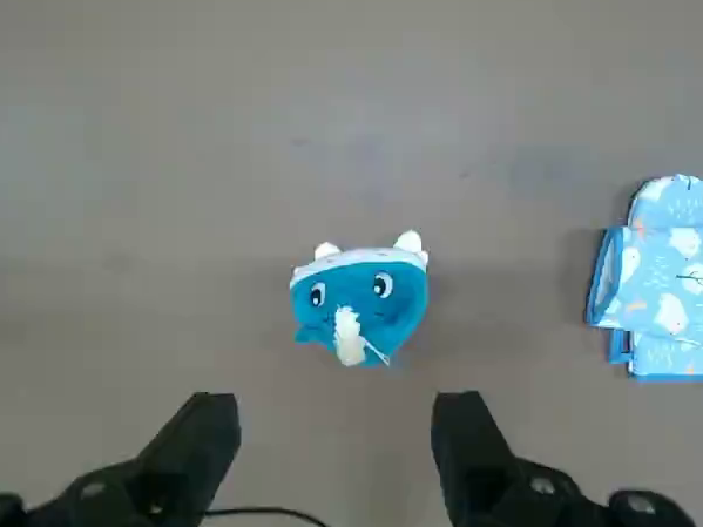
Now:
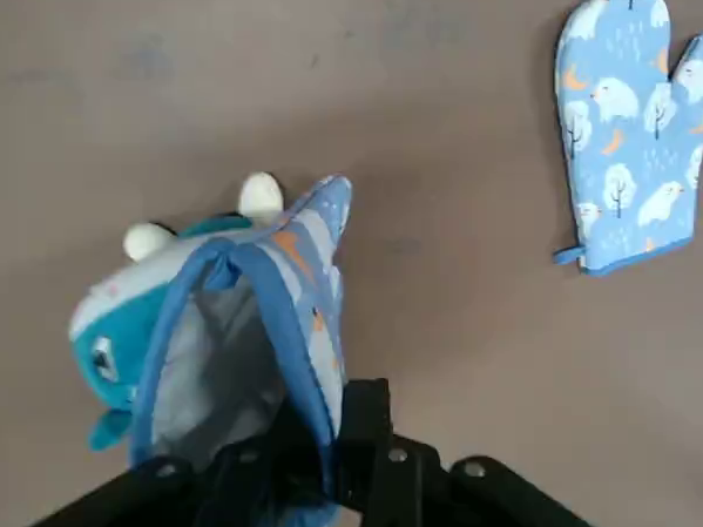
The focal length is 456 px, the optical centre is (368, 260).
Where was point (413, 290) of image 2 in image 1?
[491, 347]
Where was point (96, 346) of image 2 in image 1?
[316, 286]
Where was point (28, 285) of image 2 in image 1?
[245, 262]
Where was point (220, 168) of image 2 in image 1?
[388, 222]
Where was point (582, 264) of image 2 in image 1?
[630, 368]
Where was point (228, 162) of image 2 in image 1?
[394, 220]
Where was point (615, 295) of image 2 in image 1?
[656, 407]
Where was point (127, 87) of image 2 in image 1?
[353, 161]
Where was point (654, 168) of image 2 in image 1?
[699, 306]
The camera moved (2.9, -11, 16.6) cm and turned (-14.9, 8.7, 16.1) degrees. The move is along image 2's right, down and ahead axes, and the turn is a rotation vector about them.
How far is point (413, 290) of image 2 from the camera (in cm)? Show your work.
Same point in image 1: (491, 347)
Lens distortion: small
Corrected for the turn = (491, 347) rotated by (14.9, -8.7, -16.1) degrees = (421, 201)
Shift in y = 201 - 290 = -89 px
Pixels from centre = 201 - 260 = -59 px
Depth = (focal length * move down - pixels from centre * move ahead) / shift = (456 * (-11) - (-59) * 16.6) / (-89) = (-5016 - (-979.4)) / (-89) = -4036.6 / (-89) = 45.4 cm
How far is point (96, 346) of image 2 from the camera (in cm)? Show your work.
Same point in image 1: (316, 286)
Lens distortion: small
Corrected for the turn = (316, 286) rotated by (14.9, -8.7, -16.1) degrees = (236, 191)
Shift in y = 191 - 346 = -155 px
Pixels from centre = 191 - 260 = -69 px
Depth = (focal length * move down - pixels from centre * move ahead) / shift = (456 * (-11) - (-69) * 16.6) / (-155) = (-5016 - (-1145.4)) / (-155) = -3870.6 / (-155) = 25.0 cm
